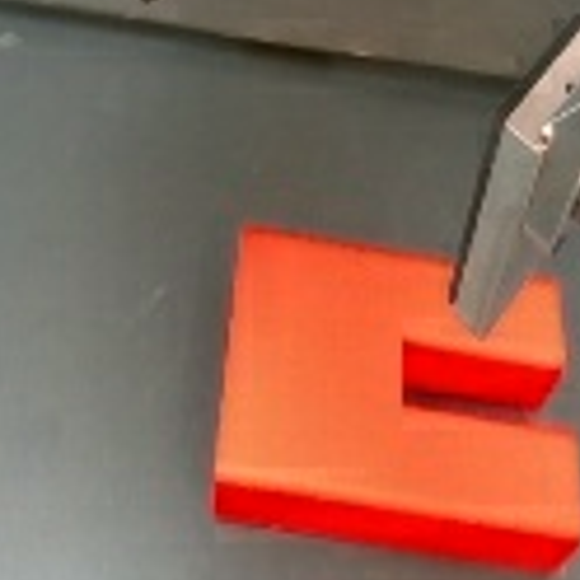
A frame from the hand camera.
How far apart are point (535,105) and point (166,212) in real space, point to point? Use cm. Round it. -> 17 cm
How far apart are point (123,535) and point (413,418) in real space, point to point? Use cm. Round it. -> 9 cm
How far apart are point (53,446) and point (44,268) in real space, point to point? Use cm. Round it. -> 5 cm
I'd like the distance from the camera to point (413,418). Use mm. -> 206 mm
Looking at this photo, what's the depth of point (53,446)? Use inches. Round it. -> 8 in
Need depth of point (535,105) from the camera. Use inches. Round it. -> 4 in
